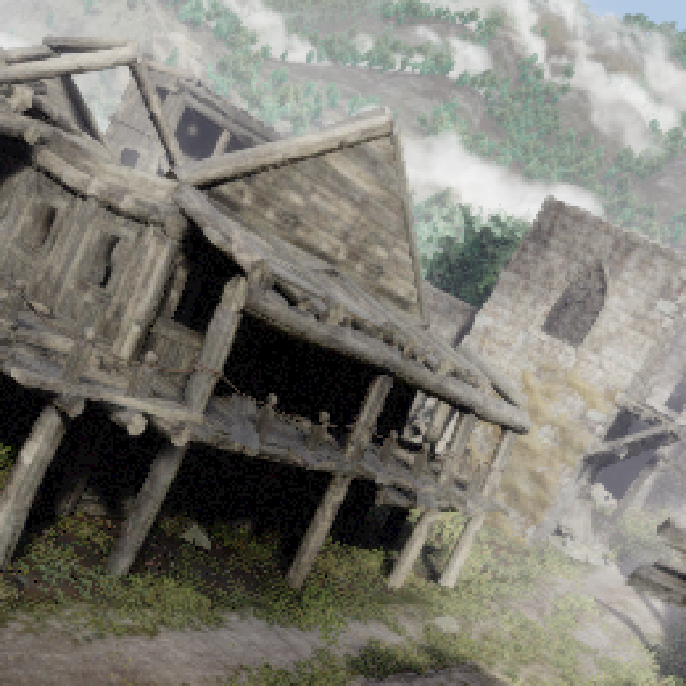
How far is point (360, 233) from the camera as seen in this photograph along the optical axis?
18605mm

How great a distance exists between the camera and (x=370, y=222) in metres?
18.7

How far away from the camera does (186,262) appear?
1505 centimetres

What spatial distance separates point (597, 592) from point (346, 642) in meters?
17.2

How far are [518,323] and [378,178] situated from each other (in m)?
15.6

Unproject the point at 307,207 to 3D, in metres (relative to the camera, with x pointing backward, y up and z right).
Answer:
(-17.28, 2.51, -0.76)

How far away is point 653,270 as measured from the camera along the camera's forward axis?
31.0 m

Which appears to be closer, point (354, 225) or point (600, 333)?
point (354, 225)

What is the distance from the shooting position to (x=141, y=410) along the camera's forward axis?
12.0 m

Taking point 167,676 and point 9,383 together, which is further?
point 9,383

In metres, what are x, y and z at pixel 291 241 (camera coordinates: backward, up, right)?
(-17.32, 1.88, -1.07)

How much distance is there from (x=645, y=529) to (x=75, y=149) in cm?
3863

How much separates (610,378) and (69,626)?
24.2 m

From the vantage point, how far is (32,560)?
11.9m

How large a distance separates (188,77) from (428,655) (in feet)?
95.9

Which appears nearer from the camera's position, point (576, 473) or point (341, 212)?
point (341, 212)

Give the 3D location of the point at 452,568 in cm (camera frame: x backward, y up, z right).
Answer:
(-2207, -603, 290)

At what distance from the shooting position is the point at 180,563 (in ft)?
49.3

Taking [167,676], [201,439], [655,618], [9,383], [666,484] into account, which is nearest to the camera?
[167,676]

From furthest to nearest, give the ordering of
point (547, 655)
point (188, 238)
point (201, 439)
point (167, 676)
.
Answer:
point (547, 655), point (188, 238), point (201, 439), point (167, 676)

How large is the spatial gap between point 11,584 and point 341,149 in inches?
409

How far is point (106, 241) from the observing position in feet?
51.1

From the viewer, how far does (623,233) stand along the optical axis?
104 feet
